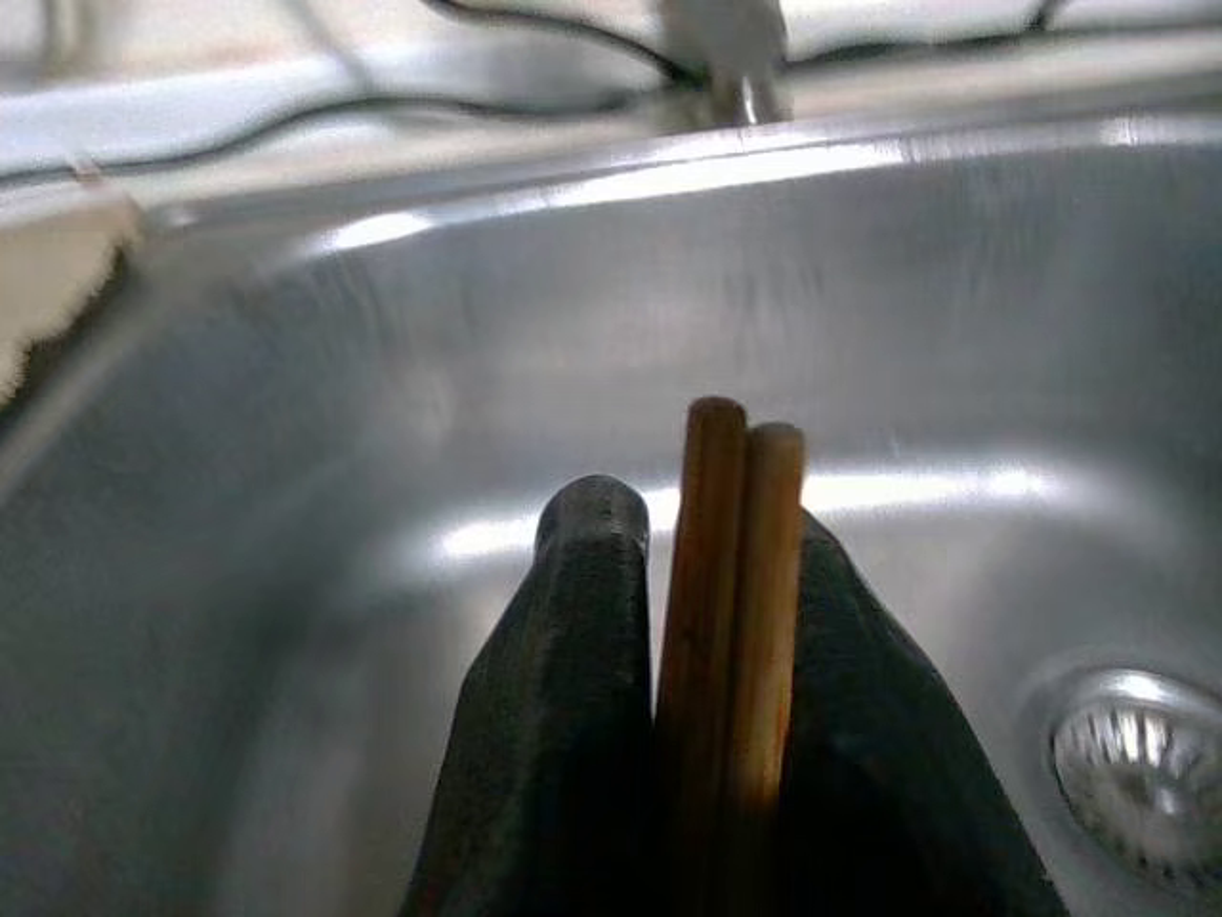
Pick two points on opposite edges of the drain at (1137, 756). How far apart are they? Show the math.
Physical span ≈ 7.9 cm
Opposite edges: (1137, 673), (1137, 870)
Span in pixels = 870 − 673 = 197 px
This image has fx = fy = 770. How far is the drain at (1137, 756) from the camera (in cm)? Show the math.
Depth = focal length × physical span / span in pixels = 770 × 7.9 / 197 = 30.9 cm
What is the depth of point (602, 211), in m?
0.31
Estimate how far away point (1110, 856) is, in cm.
29.6
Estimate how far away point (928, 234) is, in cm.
32.3
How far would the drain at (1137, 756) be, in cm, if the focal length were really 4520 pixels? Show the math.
Depth = focal length × physical span / span in pixels = 4520 × 7.9 / 197 = 181.3 cm
